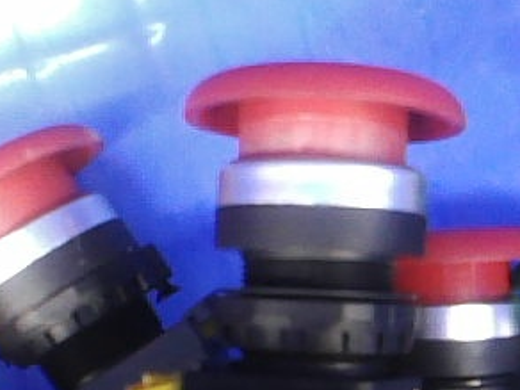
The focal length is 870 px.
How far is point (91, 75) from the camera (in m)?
0.17
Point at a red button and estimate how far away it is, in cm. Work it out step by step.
Position in the image: (358, 113)
Edges: (186, 106), (463, 117)
Span in the image = √((463 - 186)² + (117 - 106)²) = 277 px
Physical span ≈ 3.7 cm
Distance = focal length × physical span / span in the image = 870 × 3.7 / 277 = 11.6 cm
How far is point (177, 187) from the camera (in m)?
0.17
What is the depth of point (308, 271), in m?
0.11
